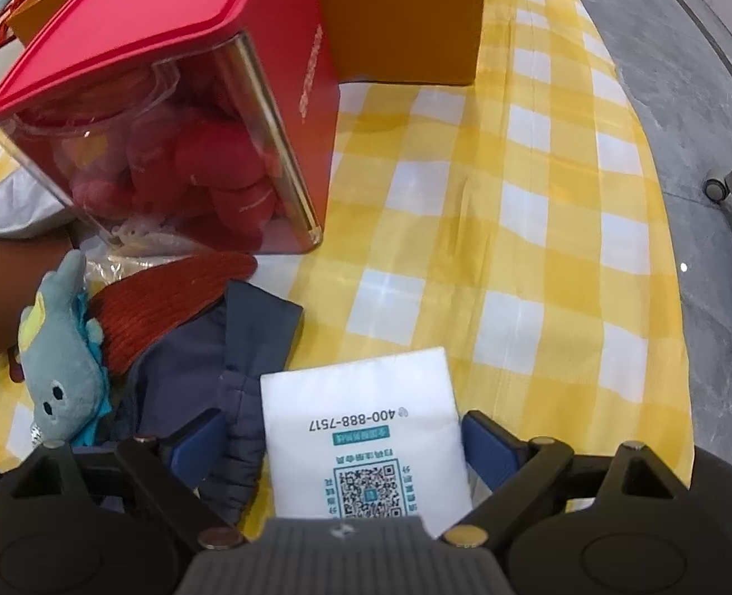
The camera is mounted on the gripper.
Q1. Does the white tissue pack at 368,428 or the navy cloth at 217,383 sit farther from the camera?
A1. navy cloth

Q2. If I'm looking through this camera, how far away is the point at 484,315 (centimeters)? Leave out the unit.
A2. 16.8

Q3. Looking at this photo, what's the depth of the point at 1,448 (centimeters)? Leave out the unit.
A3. 16.0

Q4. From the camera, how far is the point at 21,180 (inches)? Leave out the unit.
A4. 7.0

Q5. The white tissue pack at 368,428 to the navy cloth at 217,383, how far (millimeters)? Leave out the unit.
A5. 69

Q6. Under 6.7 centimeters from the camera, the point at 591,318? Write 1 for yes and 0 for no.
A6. 0

